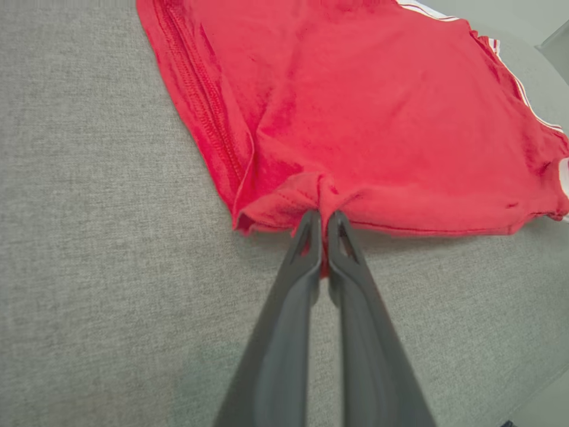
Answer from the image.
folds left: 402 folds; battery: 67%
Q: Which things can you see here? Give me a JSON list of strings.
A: ["red cloth with white stripes", "grey fabric surface", "two-fingered gripper"]
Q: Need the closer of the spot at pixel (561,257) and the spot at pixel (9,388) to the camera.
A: Going with the spot at pixel (9,388).
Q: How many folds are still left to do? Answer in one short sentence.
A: There are 402 folds left to do.
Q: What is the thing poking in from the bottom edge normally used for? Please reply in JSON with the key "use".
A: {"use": "gripping and picking up objects"}
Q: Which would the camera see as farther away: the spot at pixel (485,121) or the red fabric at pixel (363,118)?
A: The spot at pixel (485,121).
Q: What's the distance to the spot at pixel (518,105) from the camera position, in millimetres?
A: 325 mm.
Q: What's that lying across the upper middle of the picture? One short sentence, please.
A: It is a red piece of cloth with white stripes, which looks like a garment.
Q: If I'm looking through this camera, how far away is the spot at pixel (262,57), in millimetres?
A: The spot at pixel (262,57) sits about 221 mm away.
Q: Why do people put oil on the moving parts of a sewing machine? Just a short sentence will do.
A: Oil reduces friction and wear so the parts move smoothly.
